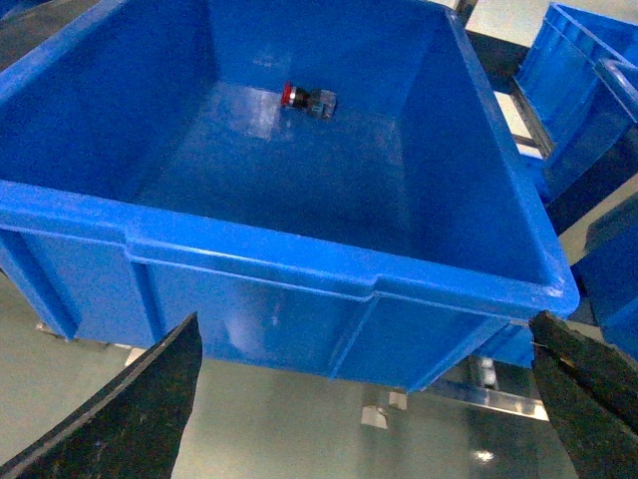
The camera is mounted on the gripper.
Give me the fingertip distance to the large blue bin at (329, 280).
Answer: around 9.8 centimeters
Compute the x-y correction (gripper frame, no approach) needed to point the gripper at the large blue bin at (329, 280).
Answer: 0.9 centimeters to the left; 4.3 centimeters down
